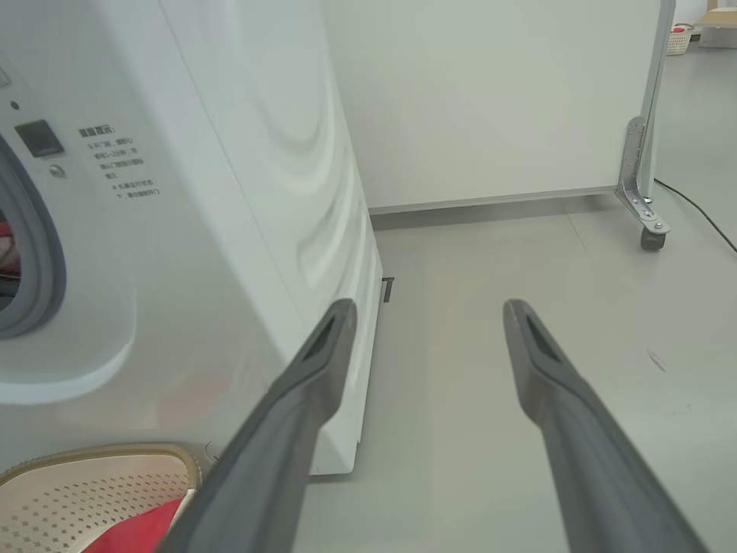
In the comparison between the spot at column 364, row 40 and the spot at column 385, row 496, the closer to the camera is the spot at column 385, row 496.
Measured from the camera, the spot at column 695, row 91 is 1366 mm away.
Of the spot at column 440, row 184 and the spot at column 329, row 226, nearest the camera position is the spot at column 329, row 226.
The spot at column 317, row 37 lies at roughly 506 mm from the camera.
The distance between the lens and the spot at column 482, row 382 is 524 mm.
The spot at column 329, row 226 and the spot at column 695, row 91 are 1744 mm apart.
